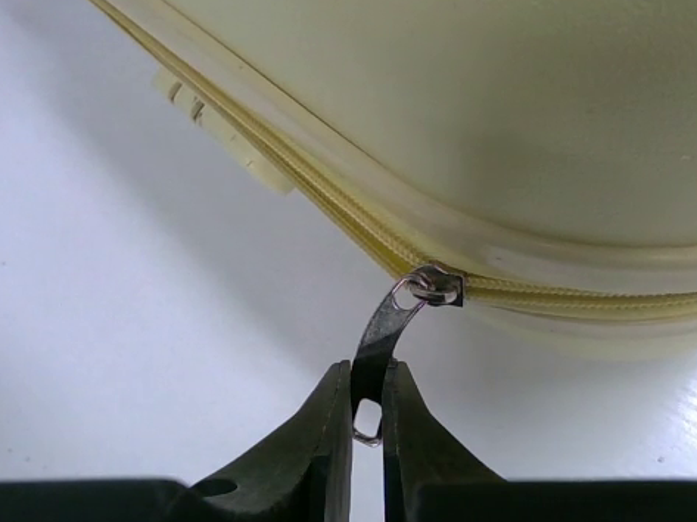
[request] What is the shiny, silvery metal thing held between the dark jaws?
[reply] It is the pull tab of a zipper.
[request] Pixel 78,373 closer than the slider at 433,288?
[reply] No.
[request] Pixel 249,190: more than 10 cm from the lens or not?
[reply] Yes.
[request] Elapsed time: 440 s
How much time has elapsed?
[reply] The elapsed time is 440 s.
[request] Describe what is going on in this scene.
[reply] A dark two-jawed gripper is holding the metal pull of a zipper. The zipper runs along the edge of a pale yellow case or bag, which sits against a plain whitish surface.
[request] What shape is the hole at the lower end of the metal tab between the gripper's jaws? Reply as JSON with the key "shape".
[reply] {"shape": "rounded rectangle"}
